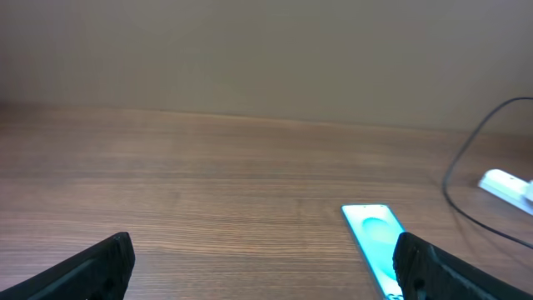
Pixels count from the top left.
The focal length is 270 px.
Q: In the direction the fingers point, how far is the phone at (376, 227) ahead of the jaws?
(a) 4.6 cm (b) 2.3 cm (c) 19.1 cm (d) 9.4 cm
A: (c)
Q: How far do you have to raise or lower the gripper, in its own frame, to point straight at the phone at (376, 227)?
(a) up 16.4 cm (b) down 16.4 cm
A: (b)
